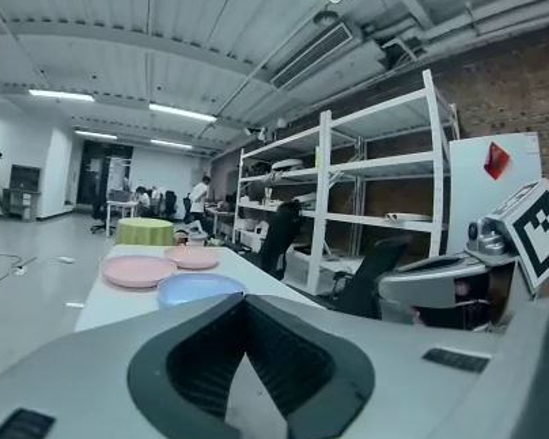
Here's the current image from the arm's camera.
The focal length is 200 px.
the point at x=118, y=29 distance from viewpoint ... 1.3 m
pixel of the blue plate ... x=196, y=288
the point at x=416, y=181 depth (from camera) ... 1.8 m
